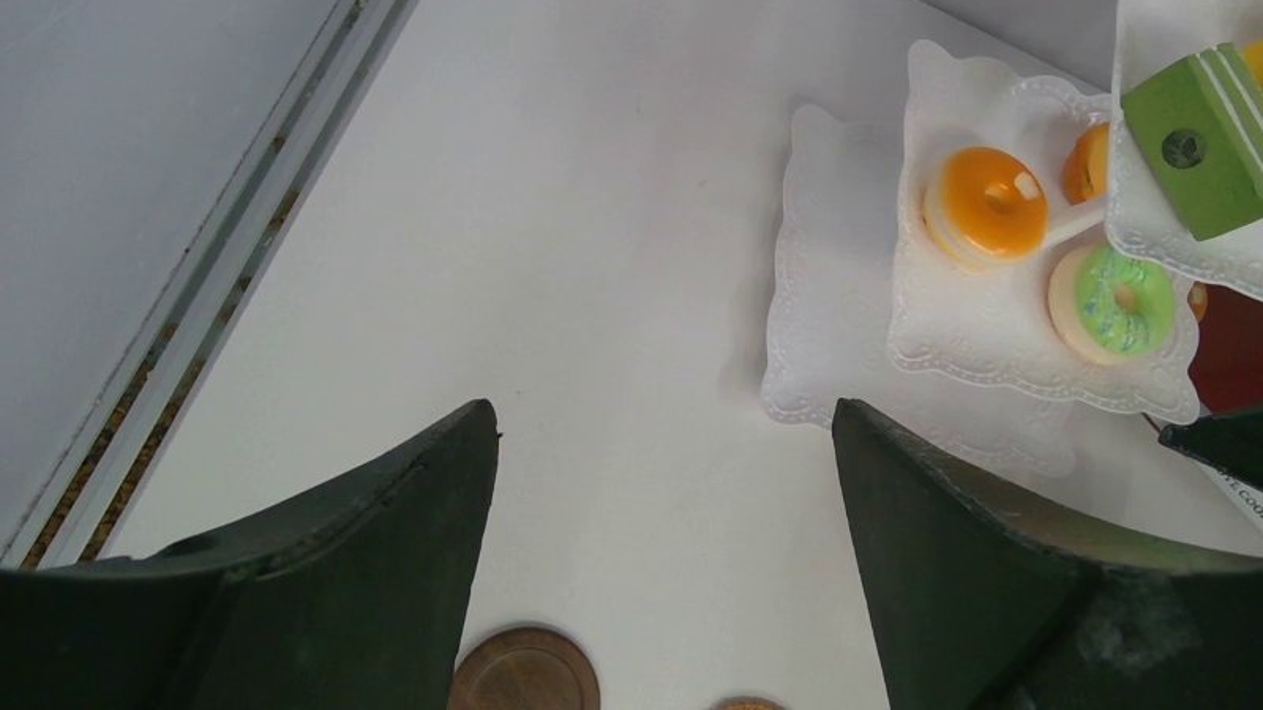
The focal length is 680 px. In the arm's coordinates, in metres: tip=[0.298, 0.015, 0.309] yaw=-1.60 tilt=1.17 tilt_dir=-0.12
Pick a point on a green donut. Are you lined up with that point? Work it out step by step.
Green donut: pixel (1131, 330)
Going straight down, the gripper lands at: (568, 487)
Offset right in the image ≈ 0.288 m
Offset up in the image ≈ 0.076 m
Image right, in the arm's axes = (cos(yaw), sin(yaw)) = (cos(-1.60), sin(-1.60)) = (-0.029, -1.000)
Image up, in the arm's axes = (-sin(yaw), cos(yaw)) = (1.000, -0.029)
Move = offset right × image right + offset up × image up = 0.288 × (-0.029, -1.000) + 0.076 × (1.000, -0.029) = (0.068, -0.290) m
Goal = tip + move = (0.298, 0.015) + (0.068, -0.290) = (0.366, -0.275) m
Length of the move = √(0.068² + (-0.290)²) = 0.298 m
Lined up (within 0.02 m)? 0.298 ≥ 0.02, so no
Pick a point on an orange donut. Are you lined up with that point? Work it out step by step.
Orange donut: pixel (987, 212)
Going straight down, the gripper lands at: (568, 487)
Offset right in the image ≈ 0.201 m
Offset up in the image ≈ 0.134 m
Image right, in the arm's axes = (cos(yaw), sin(yaw)) = (cos(-1.60), sin(-1.60)) = (-0.029, -1.000)
Image up, in the arm's axes = (-sin(yaw), cos(yaw)) = (1.000, -0.029)
Move = offset right × image right + offset up × image up = 0.201 × (-0.029, -1.000) + 0.134 × (1.000, -0.029) = (0.128, -0.205) m
Goal = tip + move = (0.298, 0.015) + (0.128, -0.205) = (0.426, -0.190) m
Length of the move = √(0.128² + (-0.205)²) = 0.242 m
Lined up (within 0.02 m)? 0.242 ≥ 0.02, so no
